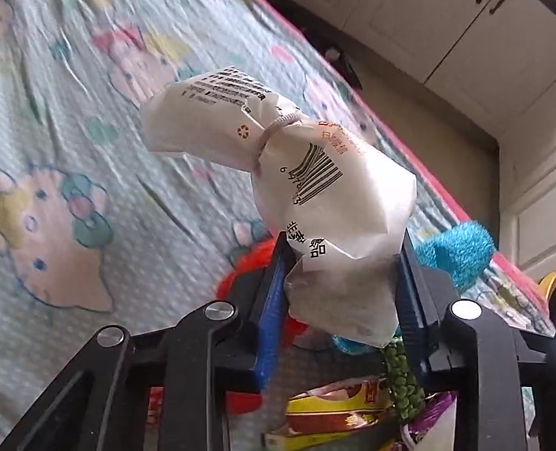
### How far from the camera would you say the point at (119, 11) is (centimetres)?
28.1 cm

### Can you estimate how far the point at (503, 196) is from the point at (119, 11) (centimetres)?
127.9 cm

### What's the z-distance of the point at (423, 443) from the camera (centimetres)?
14.7 cm

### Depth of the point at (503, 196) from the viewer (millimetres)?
1122 mm

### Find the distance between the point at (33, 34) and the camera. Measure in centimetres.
23.7 cm

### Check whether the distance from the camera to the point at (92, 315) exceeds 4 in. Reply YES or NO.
YES

